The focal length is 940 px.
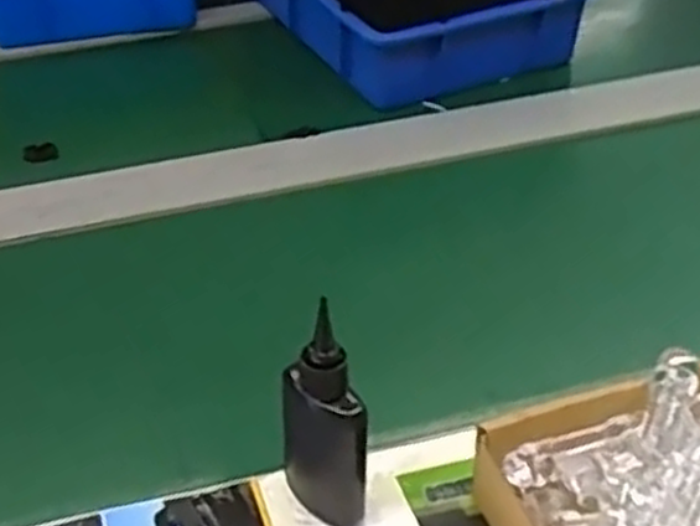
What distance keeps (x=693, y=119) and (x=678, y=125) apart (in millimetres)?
18

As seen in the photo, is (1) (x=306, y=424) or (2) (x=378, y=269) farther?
(2) (x=378, y=269)

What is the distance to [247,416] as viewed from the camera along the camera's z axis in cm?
99.5

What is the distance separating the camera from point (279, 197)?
85.8 centimetres

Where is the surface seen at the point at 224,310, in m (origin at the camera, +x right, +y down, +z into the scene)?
(-0.125, 0.047, 0.925)

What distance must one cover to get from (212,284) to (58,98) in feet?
1.21

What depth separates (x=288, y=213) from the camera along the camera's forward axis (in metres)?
0.88

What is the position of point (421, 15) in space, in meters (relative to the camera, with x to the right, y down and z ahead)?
(0.068, -0.237, 0.896)

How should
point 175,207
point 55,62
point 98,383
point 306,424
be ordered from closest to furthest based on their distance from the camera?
point 306,424, point 175,207, point 98,383, point 55,62

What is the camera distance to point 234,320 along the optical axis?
36.78 inches

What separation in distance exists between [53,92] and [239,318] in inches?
15.57

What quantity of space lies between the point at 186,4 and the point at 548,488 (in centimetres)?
76.4

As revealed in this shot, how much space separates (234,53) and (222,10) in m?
0.06

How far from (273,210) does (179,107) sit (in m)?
0.33

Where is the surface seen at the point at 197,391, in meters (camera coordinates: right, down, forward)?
(-0.158, 0.131, 0.965)

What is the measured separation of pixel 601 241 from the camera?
964 millimetres

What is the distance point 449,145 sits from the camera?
2.944 ft

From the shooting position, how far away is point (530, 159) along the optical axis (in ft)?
3.00

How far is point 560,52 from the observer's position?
3.346 feet

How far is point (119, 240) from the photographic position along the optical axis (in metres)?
0.82

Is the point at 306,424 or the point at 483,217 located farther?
the point at 483,217

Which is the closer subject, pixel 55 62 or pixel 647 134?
pixel 647 134

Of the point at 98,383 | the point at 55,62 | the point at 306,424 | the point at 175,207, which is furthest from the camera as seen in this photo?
the point at 55,62
